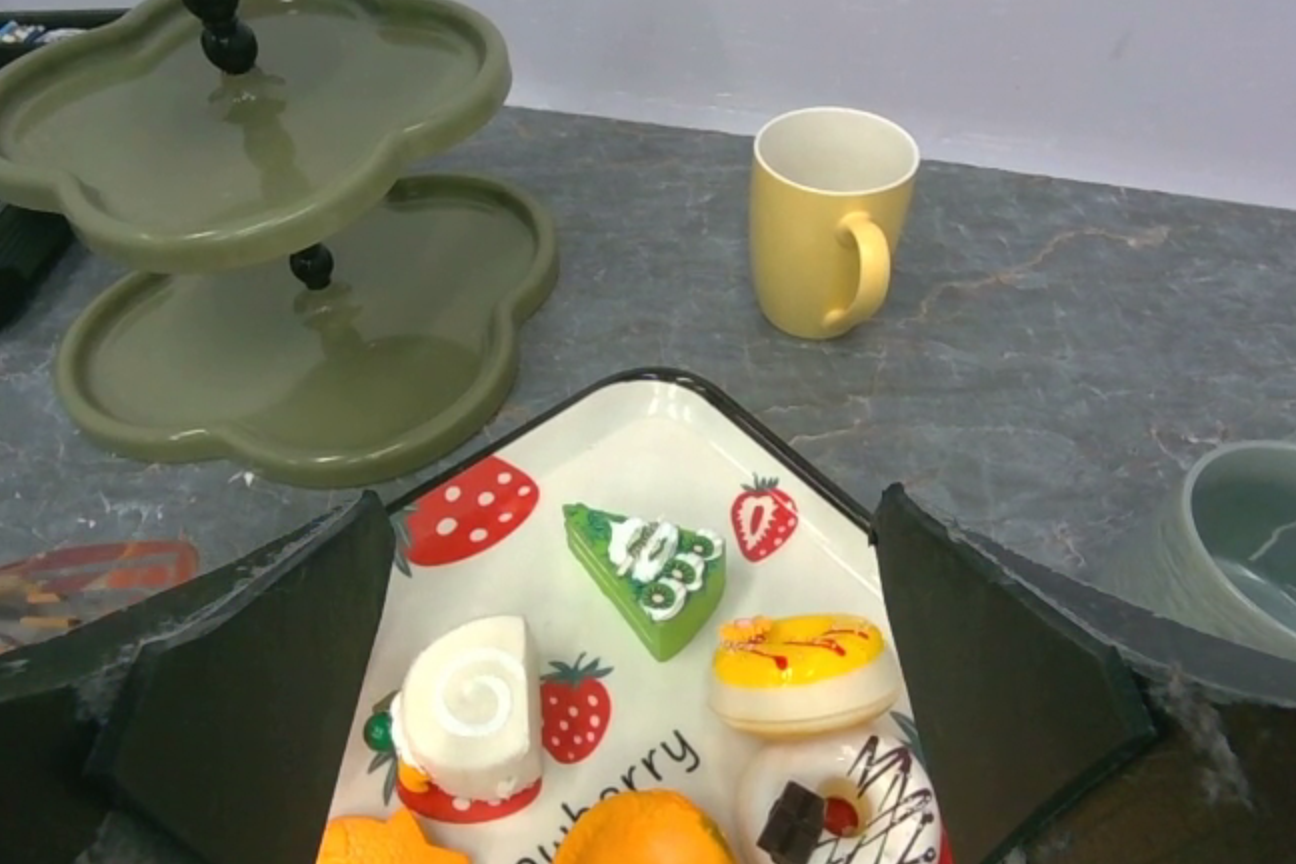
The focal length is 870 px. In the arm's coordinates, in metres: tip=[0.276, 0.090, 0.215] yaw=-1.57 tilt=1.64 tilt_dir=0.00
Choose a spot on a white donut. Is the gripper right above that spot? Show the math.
White donut: at (859, 767)
Where the gripper would land: (646, 839)
Offset right in the image ≈ 0.072 m
Offset up in the image ≈ 0.021 m
Image right, in the arm's axes = (cos(yaw), sin(yaw)) = (cos(-1.57), sin(-1.57)) = (0.001, -1.000)
Image up, in the arm's axes = (-sin(yaw), cos(yaw)) = (1.000, 0.001)
Move = offset right × image right + offset up × image up = 0.072 × (0.001, -1.000) + 0.021 × (1.000, 0.001) = (0.021, -0.072) m
Goal = tip + move = (0.276, 0.090) + (0.021, -0.072) = (0.297, 0.018) m
Distance to move = √(0.021² + (-0.072)²) = 0.075 m
Lined up (within 0.02 m)? 0.075 ≥ 0.02, so no
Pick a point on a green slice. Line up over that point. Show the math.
Green slice: at (665, 583)
Where the gripper would land: (646, 839)
Offset right in the image ≈ 0.008 m
Offset up in the image ≈ 0.088 m
Image right, in the arm's axes = (cos(yaw), sin(yaw)) = (cos(-1.57), sin(-1.57)) = (0.001, -1.000)
Image up, in the arm's axes = (-sin(yaw), cos(yaw)) = (1.000, 0.001)
Move = offset right × image right + offset up × image up = 0.008 × (0.001, -1.000) + 0.088 × (1.000, 0.001) = (0.088, -0.008) m
Goal = tip + move = (0.276, 0.090) + (0.088, -0.008) = (0.364, 0.082) m
Distance to move = √(0.088² + (-0.008)²) = 0.088 m
Already lined up (within 0.02 m)? 0.088 ≥ 0.02, so no
